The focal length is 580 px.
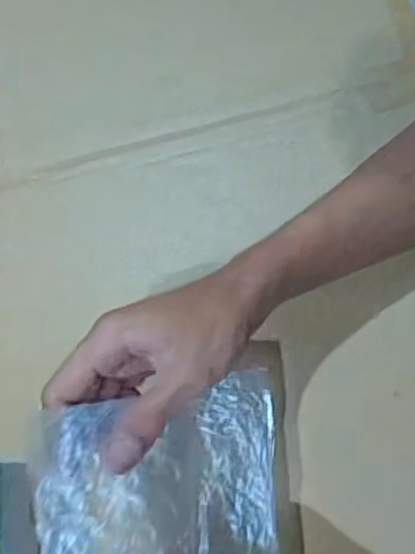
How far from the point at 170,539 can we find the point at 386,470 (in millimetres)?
151

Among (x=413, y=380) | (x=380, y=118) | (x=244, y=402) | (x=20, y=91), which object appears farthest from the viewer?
(x=20, y=91)

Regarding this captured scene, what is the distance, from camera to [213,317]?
333 mm

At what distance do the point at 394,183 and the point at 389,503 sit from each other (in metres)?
0.207

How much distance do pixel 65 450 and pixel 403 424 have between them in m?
0.215

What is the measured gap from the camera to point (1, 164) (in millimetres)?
515

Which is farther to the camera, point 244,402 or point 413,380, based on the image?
point 413,380

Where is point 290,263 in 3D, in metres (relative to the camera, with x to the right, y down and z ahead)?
(0.053, -0.010, 0.355)

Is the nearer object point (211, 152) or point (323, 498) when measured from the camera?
point (323, 498)

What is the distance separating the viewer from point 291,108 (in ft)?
1.562

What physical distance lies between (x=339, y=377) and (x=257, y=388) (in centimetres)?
7.3

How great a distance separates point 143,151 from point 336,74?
0.177 m

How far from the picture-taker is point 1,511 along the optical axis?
0.337 m

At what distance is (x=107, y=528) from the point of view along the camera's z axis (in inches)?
12.06

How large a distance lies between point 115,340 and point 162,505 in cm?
9.1

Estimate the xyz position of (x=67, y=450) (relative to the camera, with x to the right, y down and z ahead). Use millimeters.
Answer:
(-71, 90, 325)

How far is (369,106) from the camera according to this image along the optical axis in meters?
0.462

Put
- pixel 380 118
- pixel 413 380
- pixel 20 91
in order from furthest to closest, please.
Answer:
pixel 20 91 → pixel 380 118 → pixel 413 380

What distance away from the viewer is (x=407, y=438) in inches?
15.14

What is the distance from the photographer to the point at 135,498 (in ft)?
1.040

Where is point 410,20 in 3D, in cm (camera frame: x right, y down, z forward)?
(17.9, -22.6, 47.4)

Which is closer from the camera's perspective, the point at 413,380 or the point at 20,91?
the point at 413,380

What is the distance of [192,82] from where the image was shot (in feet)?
1.639
